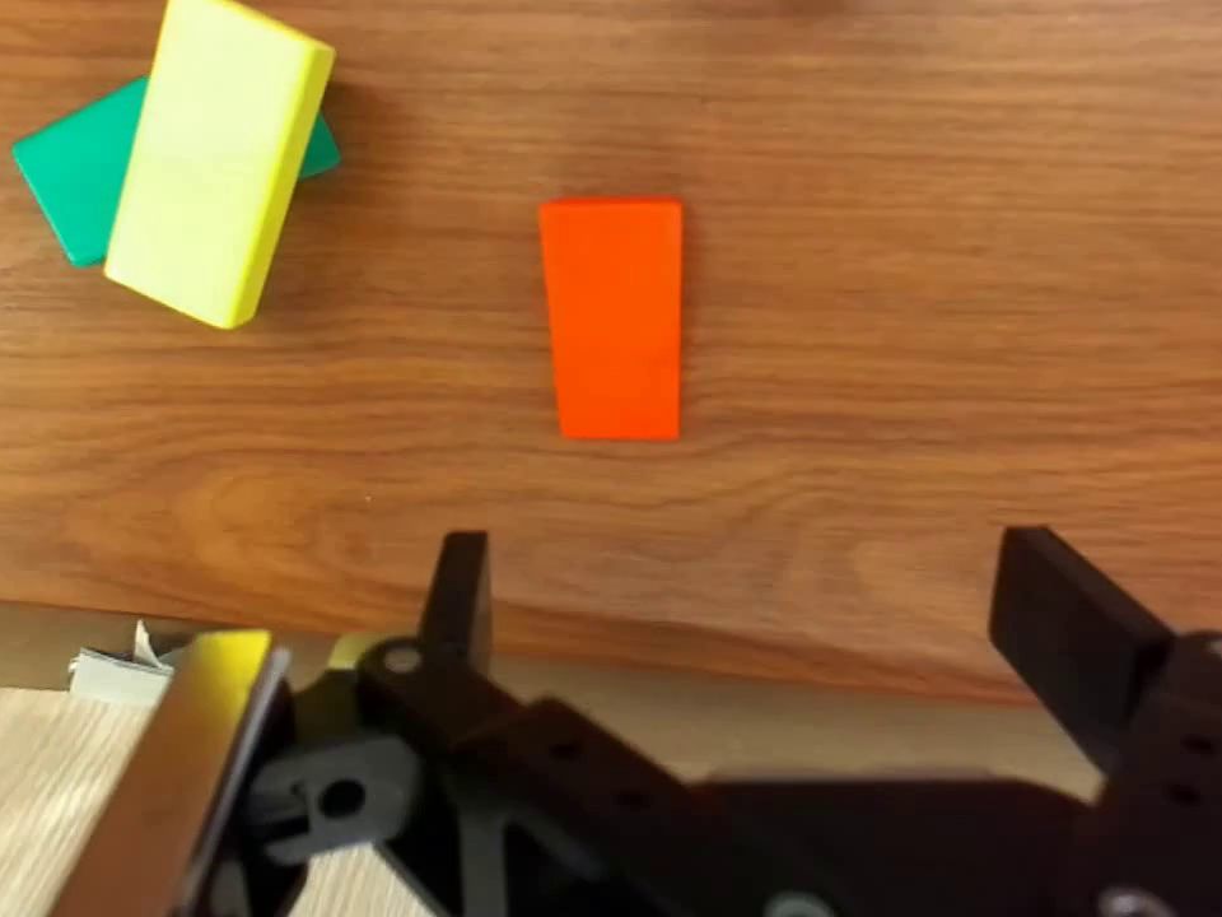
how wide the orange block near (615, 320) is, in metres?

0.031 metres

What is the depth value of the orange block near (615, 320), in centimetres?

21.3 centimetres

